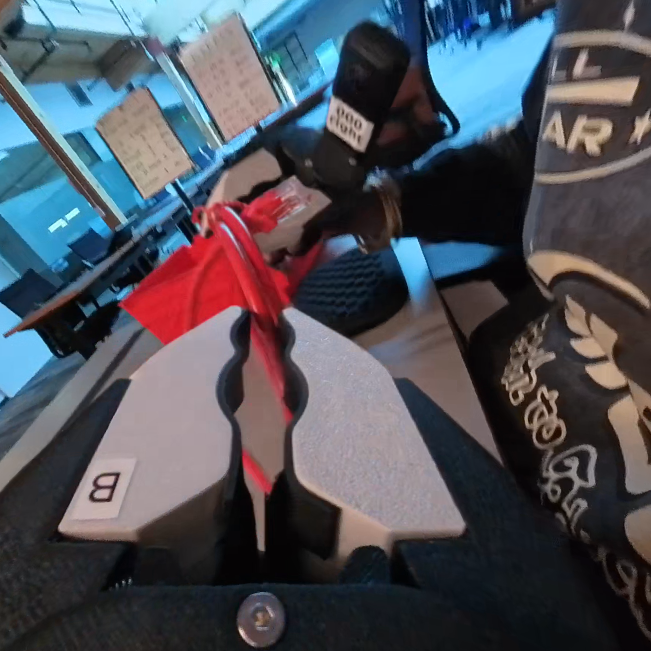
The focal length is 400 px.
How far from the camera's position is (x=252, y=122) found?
1.494 metres

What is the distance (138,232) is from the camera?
122.15 inches

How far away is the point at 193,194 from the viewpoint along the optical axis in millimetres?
3888

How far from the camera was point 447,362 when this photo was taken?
1.005 ft

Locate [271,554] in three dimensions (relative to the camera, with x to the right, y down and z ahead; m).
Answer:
(-0.036, 0.140, 0.237)

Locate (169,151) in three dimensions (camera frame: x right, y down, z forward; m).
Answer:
(-0.626, -0.674, 1.513)

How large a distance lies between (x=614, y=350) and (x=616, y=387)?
0.036 metres

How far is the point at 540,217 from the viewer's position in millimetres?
249

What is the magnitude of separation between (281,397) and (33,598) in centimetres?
8.9

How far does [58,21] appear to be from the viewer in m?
4.638

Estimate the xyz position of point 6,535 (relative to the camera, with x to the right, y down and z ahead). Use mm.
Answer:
(-50, 33, 54)

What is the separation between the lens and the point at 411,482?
7.3cm

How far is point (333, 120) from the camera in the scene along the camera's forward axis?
12.93 inches

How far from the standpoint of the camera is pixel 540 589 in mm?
59
